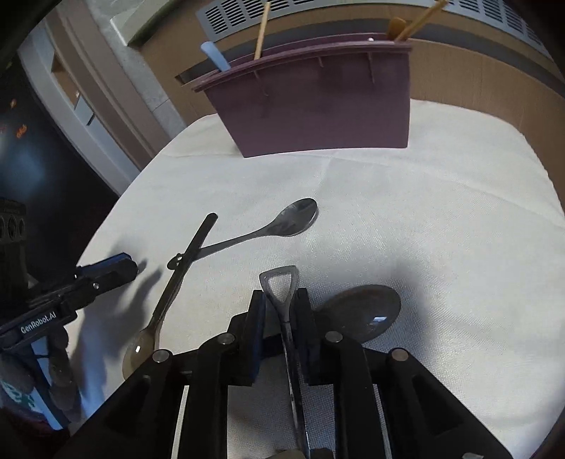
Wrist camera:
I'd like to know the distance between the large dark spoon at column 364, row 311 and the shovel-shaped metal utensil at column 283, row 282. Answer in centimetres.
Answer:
5.2 cm
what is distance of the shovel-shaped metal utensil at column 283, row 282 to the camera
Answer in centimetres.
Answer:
13.3 cm
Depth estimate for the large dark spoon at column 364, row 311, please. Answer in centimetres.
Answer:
10.8 cm
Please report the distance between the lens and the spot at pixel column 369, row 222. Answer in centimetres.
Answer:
13.8 cm
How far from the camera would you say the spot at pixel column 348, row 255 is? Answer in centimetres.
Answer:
13.1 cm
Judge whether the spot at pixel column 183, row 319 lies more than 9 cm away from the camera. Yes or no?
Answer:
Yes
